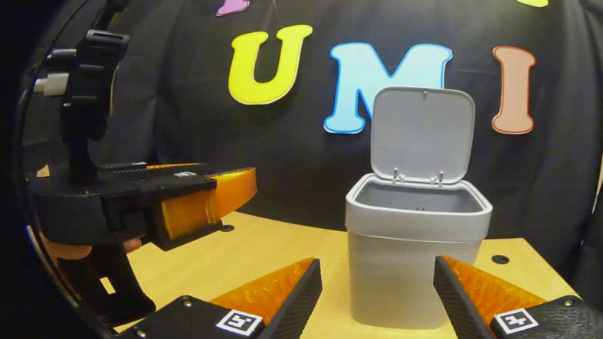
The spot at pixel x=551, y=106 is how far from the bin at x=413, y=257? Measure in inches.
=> The straight-line distance between the bin at x=413, y=257 and the spot at pixel x=551, y=106 is 27.0in.
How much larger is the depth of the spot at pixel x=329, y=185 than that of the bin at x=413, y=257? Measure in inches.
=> With the bin at x=413, y=257 set to zero depth, the spot at pixel x=329, y=185 sits at 18.0in.
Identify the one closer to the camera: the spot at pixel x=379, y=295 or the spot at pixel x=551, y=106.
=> Of the spot at pixel x=379, y=295 and the spot at pixel x=551, y=106, the shallower in depth is the spot at pixel x=379, y=295.
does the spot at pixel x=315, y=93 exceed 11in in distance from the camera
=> Yes
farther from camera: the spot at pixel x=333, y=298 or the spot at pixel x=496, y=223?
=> Looking at the spot at pixel x=333, y=298 and the spot at pixel x=496, y=223, the one further back is the spot at pixel x=496, y=223.
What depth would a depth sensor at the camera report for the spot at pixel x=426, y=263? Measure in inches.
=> Along the camera's viewing axis, the spot at pixel x=426, y=263 is 10.4in out.
